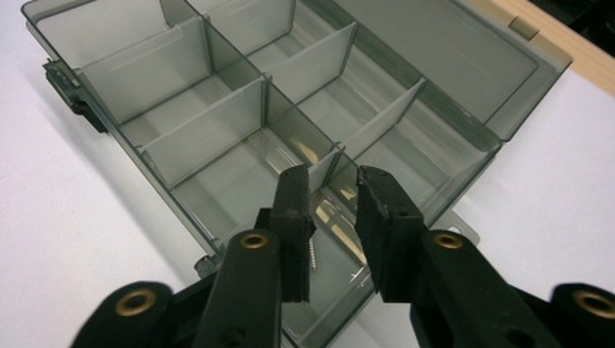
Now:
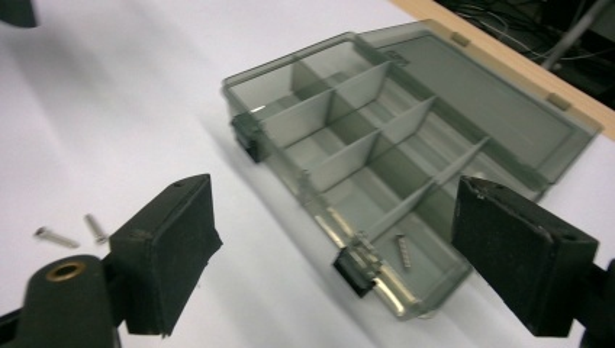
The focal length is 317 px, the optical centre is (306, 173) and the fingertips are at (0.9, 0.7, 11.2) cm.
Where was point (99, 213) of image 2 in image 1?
out of view
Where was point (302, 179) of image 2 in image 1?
[141, 157]
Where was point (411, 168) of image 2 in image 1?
[314, 131]
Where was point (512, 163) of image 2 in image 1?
[455, 114]
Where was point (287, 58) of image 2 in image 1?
out of view
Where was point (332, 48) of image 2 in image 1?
out of view
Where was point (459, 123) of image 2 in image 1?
[388, 61]
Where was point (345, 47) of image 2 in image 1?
out of view
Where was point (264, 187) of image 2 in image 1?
[116, 166]
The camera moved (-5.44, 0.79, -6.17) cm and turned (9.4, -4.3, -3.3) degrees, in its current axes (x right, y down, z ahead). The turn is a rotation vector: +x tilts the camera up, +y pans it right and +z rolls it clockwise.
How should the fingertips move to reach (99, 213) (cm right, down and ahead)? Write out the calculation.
Match in image 1: out of view, so can't triangulate
Depth by eye ~ 20.4 cm
Right of the camera ~ -13.5 cm
Down from the camera ~ 2.7 cm
Offset = (right, down, depth) - fingertips = (-13.5, 2.7, 20.4) - (0.9, 0.7, 11.2) = (-14.4, 2.0, 9.2) cm
If I closed now, would that point be between the fingertips? no
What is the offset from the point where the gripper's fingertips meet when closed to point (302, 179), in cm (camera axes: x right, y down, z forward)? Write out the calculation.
Match in image 1: (141, 157)
Lens distortion: small
Corrected for the turn = (141, 157) rotated by (-9.4, 4.3, 3.3) degrees = (169, 200)
Parallax in x = 169 - 302 = -133 px
Pixels from centre = 169 - 306 = -137 px
Depth = (focal length * move right - pixels from centre * move ahead) / parallax = (317 * (-5.44) - (-137) * (-6.17)) / (-133) = (-1724.48 - 845.29) / (-133) = -2569.77 / (-133) = 19.3 cm
Right of the camera = (x - centre x) * depth / focal length = (302 - 306) * 19.3 / 317 = -0.2 cm
Down from the camera = (y - centre y) * depth / focal length = (179 - 173) * 19.3 / 317 = 0.4 cm
Offset = (right, down, depth) - fingertips = (-0.2, 0.4, 19.3) - (0.9, 0.7, 11.2) = (-1.1, -0.3, 8.1) cm
If I closed now, would that point be between the fingertips? no
